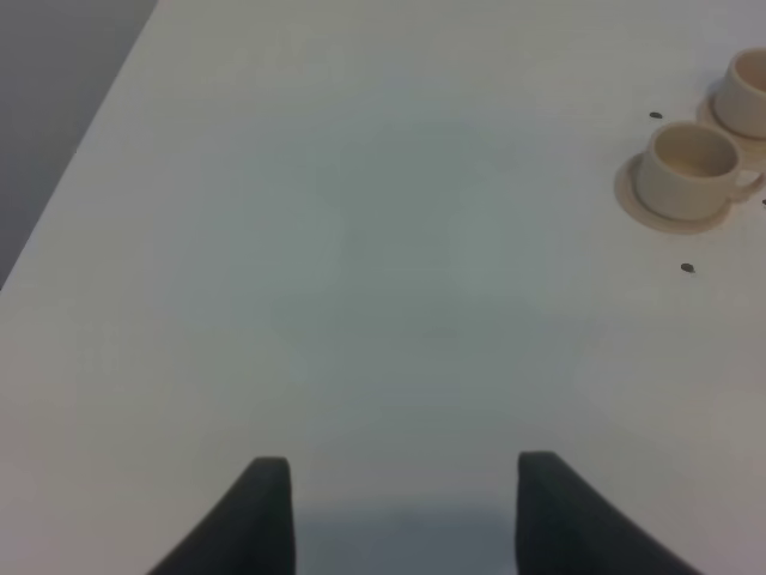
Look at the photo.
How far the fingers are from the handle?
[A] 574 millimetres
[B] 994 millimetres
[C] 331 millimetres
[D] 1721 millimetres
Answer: C
